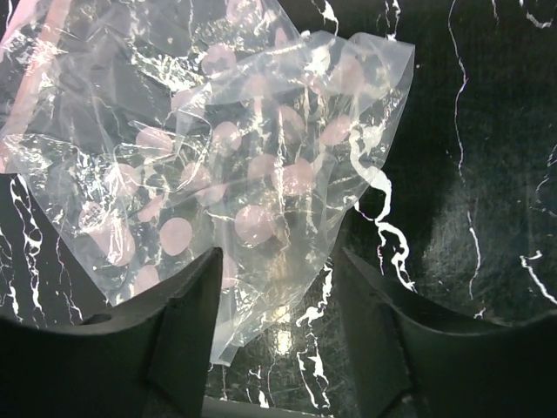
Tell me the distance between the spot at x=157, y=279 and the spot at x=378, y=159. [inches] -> About 7.9 inches.
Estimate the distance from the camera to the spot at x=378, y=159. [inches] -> About 8.7 inches.
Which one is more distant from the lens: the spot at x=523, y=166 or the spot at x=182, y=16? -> The spot at x=182, y=16.
